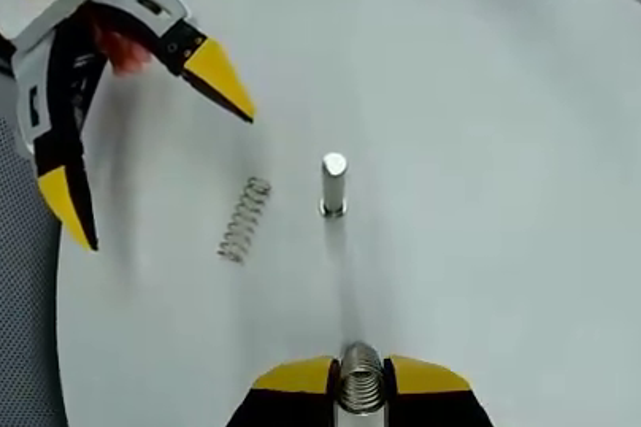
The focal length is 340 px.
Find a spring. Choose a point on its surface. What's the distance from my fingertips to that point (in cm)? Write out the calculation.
Where the fingertips would meet: at (358, 367), depth: about 12.5 cm
Spring: at (249, 207), depth: about 20.3 cm
Forward = object depth - fingertip depth = 20.3 - 12.5 = 7.8 cm
Right of the fingertips: about -6.5 cm
Down from the fingertips: about -6.6 cm
Straight-line distance = sqrt(forward^2 + right^2 + down^2) = sqrt(7.8^2 + (-6.5)^2 + (-6.6)^2) = 12.1 cm
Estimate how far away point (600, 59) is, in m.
0.289
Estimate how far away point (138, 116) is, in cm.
22.6
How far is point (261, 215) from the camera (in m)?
0.202
